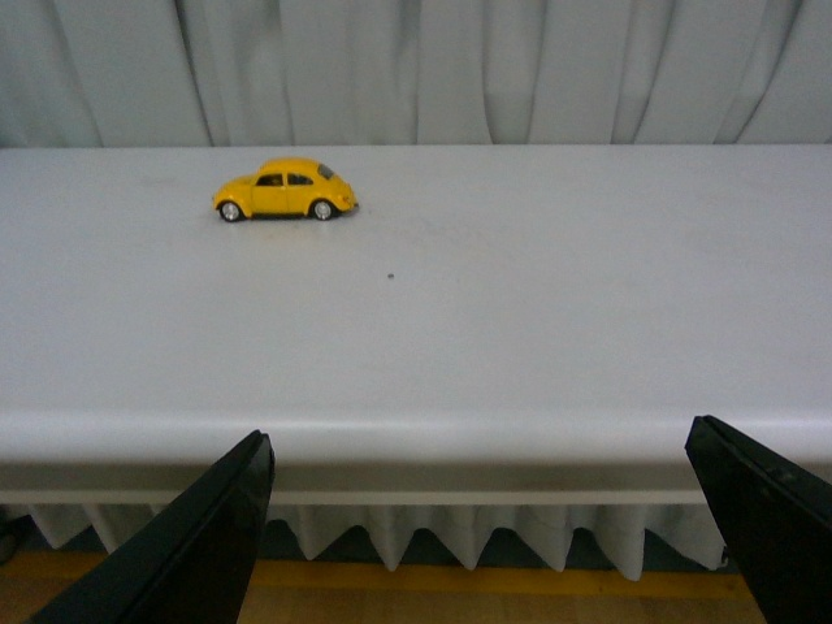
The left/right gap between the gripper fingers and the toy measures 0.121 m to the left.
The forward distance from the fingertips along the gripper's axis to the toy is 0.378 m.
